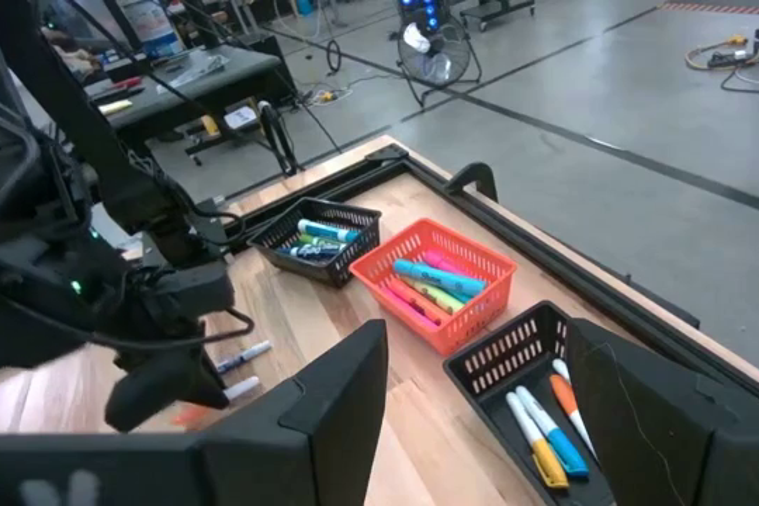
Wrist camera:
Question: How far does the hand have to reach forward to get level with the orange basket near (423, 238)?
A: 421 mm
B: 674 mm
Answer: A

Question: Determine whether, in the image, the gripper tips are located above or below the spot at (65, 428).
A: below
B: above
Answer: B

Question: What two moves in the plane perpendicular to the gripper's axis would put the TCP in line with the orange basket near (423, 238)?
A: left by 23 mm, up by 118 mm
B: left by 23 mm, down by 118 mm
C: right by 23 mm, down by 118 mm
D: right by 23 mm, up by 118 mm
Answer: B

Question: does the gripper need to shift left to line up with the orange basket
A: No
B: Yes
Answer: B

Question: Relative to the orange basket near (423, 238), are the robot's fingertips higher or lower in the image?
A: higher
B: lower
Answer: B

